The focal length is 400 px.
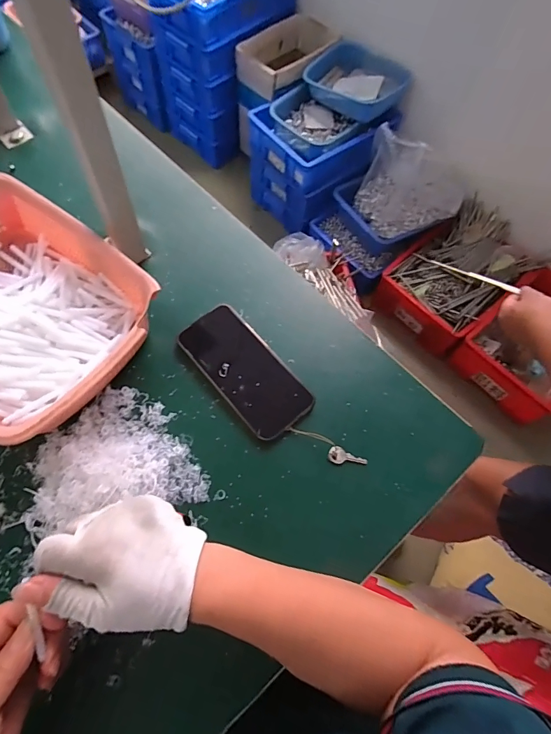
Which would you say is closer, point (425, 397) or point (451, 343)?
point (425, 397)

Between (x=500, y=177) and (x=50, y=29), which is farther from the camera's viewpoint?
(x=500, y=177)

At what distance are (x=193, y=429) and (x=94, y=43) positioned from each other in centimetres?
178.2

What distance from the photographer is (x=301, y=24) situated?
53.44 inches

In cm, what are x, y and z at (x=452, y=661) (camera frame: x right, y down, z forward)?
(12.5, 21.0, 28.7)

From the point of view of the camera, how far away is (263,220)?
149.6 cm

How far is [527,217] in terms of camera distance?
1241 mm

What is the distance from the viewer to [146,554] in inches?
10.70

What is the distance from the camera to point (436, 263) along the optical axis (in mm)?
1258

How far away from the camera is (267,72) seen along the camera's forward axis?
1240 millimetres

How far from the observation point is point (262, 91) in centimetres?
128.8

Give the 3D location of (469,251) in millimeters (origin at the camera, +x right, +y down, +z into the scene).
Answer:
(576, -343, 1265)

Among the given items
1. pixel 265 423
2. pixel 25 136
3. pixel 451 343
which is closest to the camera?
pixel 265 423

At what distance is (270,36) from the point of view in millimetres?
1323

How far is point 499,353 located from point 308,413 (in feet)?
3.39

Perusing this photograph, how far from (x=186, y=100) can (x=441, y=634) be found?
163.8 centimetres

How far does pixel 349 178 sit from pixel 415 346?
1.865ft

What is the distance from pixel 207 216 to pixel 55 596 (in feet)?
1.50

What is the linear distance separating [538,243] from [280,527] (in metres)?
1.25

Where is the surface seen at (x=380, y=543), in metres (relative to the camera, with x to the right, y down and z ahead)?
(0.098, 0.168, 0.381)

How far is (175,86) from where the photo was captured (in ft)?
4.64

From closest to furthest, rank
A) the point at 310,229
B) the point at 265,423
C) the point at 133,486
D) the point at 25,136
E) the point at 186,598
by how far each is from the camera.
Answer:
the point at 186,598
the point at 133,486
the point at 265,423
the point at 25,136
the point at 310,229

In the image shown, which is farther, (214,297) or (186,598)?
(214,297)
